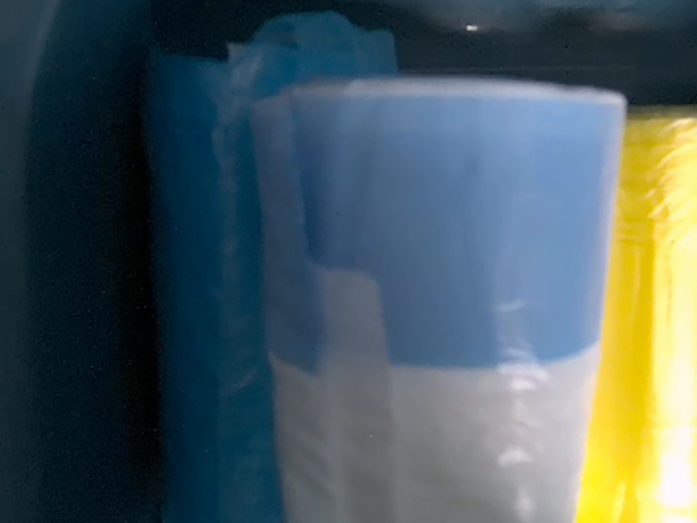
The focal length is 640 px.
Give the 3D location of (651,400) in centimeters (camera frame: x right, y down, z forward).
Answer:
(6.0, 2.6, 12.3)

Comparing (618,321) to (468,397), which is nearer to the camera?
(468,397)

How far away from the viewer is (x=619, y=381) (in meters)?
0.12

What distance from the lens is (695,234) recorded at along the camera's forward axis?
11.7 cm

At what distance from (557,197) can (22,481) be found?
6.5 cm

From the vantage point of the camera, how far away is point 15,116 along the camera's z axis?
2.62 inches

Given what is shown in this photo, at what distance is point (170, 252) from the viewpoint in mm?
103

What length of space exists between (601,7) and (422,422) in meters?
0.12

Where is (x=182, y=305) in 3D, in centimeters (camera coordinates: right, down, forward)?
(-2.5, 0.6, 10.4)

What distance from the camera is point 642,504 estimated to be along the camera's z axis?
0.415ft

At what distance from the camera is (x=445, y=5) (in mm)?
137

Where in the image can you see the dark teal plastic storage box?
(58, 131)

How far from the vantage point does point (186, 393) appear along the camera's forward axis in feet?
0.35

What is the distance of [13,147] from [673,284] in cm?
11.1

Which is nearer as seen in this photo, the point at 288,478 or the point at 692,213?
the point at 288,478

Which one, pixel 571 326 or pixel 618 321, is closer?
pixel 571 326

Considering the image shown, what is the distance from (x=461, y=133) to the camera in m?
0.06

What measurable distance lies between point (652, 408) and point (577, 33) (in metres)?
0.08
